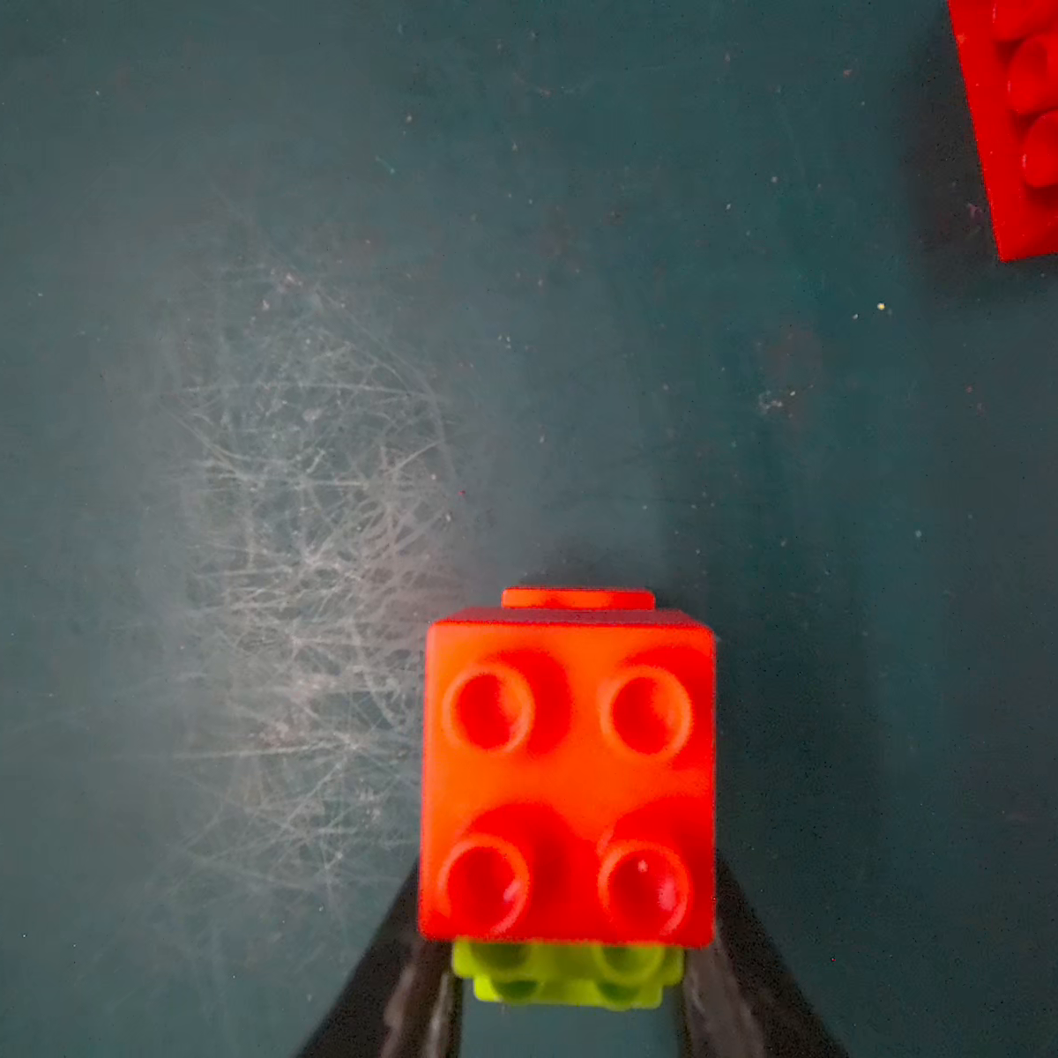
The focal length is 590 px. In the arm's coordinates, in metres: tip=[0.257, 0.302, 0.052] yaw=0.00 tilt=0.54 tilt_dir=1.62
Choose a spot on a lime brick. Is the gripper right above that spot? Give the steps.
Lime brick: pixel (569, 980)
Spot straight below the gripper: (556, 765)
Error right in the picture ≈ 0.002 m
Error up in the picture ≈ -0.008 m
Picture right, in the arm's axes = (cos(yaw), sin(yaw)) = (cos(0.00), sin(0.00)) = (1.000, 0.000)
Picture up, in the arm's axes = (-sin(yaw), cos(yaw)) = (0.000, 1.000)
Move = error right × picture right + error up × picture up = 0.002 × (1.000, 0.000) + (-0.008) × (0.000, 1.000) = (0.002, -0.008) m
New position = tip + move = (0.257, 0.302) + (0.002, -0.008) = (0.259, 0.294) m
Length of the move = √(0.002² + (-0.008)²) = 0.008 m
Lined up (within 0.02 m)? 0.008 < 0.02, so yes
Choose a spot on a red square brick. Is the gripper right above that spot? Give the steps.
Red square brick: pixel (569, 779)
Spot straight below the gripper: (556, 765)
Error right in the picture ≈ 0.002 m
Error up in the picture ≈ 0.020 m (as if seen from straight overhead; perspective puts the point's pixel below the landing spot)
Picture right, in the arm's axes = (cos(yaw), sin(yaw)) = (cos(0.00), sin(0.00)) = (1.000, 0.000)
Picture up, in the arm's axes = (-sin(yaw), cos(yaw)) = (0.000, 1.000)
Move = error right × picture right + error up × picture up = 0.002 × (1.000, 0.000) + 0.020 × (0.000, 1.000) = (0.002, 0.020) m
New position = tip + move = (0.257, 0.302) + (0.002, 0.020) = (0.259, 0.322) m
Length of the move = √(0.002² + 0.020²) = 0.02010 m
Lined up (within 0.02 m)? 0.02010 ≥ 0.02, so no
